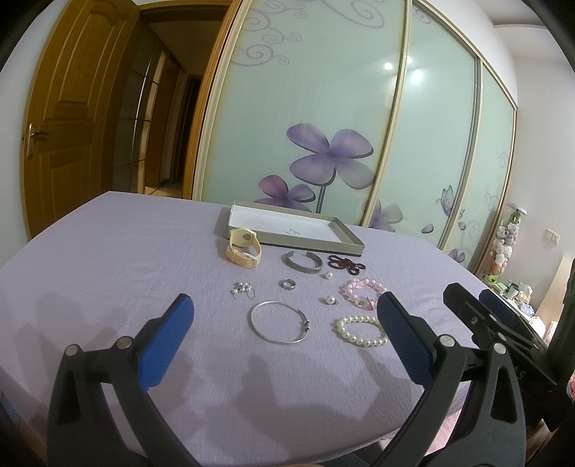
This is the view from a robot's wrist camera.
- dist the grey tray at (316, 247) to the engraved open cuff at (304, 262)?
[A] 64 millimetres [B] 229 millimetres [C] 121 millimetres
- A
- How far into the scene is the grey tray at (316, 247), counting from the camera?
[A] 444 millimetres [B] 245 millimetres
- A
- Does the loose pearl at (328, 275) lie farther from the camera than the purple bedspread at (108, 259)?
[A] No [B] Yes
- B
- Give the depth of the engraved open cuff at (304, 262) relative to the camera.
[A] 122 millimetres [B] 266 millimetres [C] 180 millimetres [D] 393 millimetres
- D
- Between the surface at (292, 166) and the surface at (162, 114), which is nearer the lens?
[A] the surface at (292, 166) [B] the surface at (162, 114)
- A
